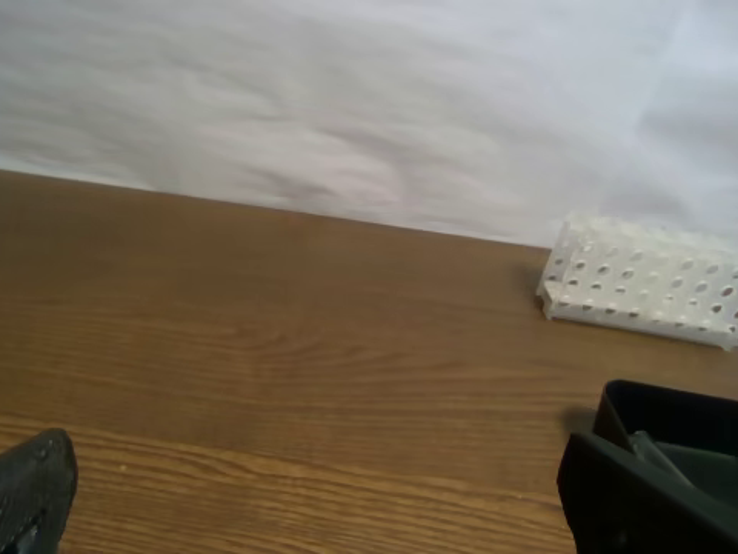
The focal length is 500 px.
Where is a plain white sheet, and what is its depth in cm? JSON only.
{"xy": [452, 116], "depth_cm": 56.8}
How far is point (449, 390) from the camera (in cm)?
38.1
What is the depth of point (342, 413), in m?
0.347
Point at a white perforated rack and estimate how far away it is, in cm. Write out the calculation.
Position in the image: (657, 282)
Opposite edges: (649, 332), (667, 232)
Size in pixels = sqrt((667 - 649)^2 + (332 - 232)^2) = 102 px
True size ≈ 9.5 cm
Depth = focal length * true size / size in pixels = 500 * 9.5 / 102 = 46.6 cm
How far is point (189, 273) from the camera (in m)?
0.482
